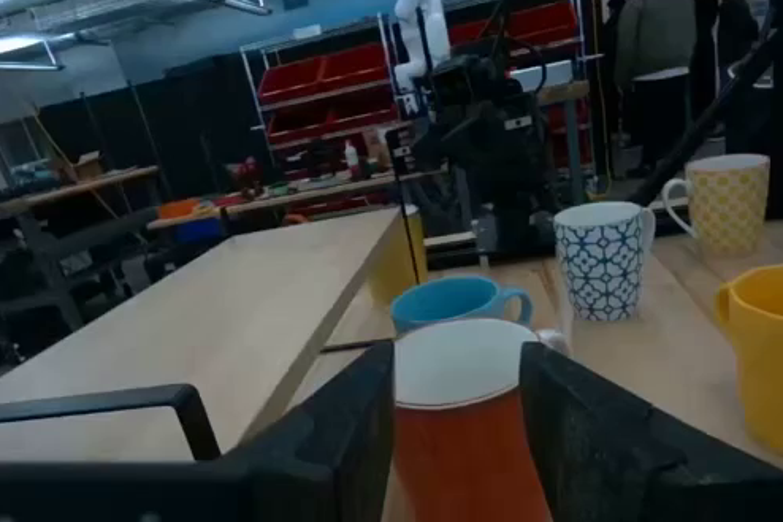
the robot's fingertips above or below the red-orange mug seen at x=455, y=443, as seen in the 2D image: Above.
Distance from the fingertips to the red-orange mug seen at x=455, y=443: 13 cm.
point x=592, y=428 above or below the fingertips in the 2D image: Below.
